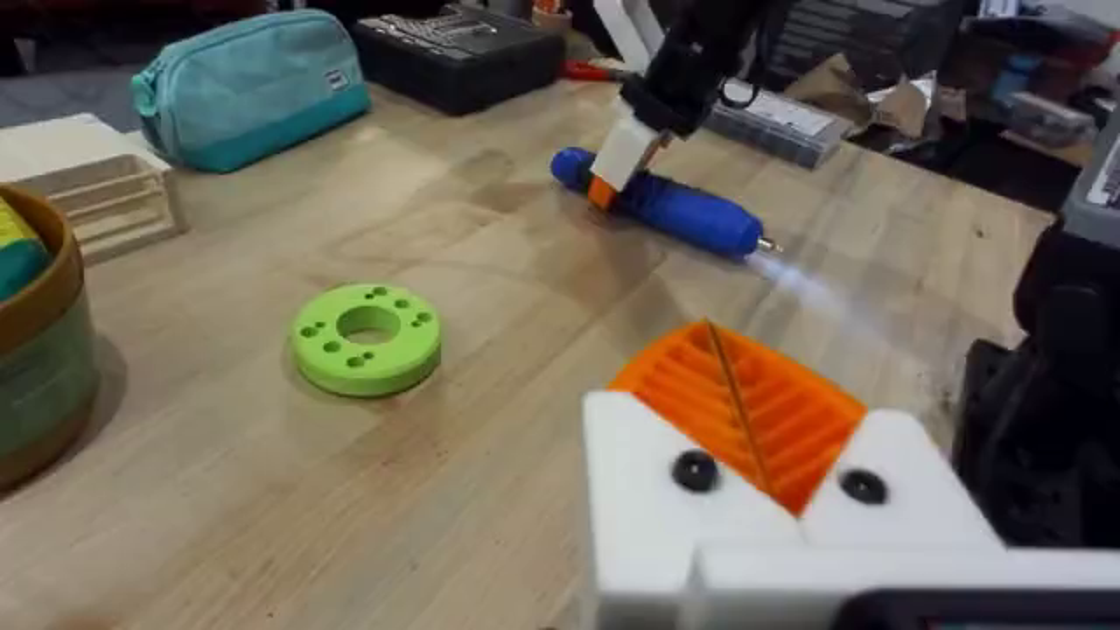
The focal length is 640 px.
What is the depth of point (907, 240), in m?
0.656
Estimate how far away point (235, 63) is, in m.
0.535
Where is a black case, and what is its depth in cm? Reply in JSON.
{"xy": [468, 58], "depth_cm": 69.1}
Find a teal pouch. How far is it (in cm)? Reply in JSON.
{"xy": [251, 86], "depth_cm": 54.7}
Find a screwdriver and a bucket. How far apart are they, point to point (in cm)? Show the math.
Screwdriver: at (683, 210), depth ≈ 55.0 cm
Bucket: at (48, 368), depth ≈ 27.8 cm
Difference across the image ≈ 35.2 cm
Depth difference = 55.0 - 27.8 = 27.2 cm
Total distance = √(difference across the image² + depth difference²) = √(35.2² + 27.2²) = 44.5 cm
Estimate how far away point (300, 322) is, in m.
0.382
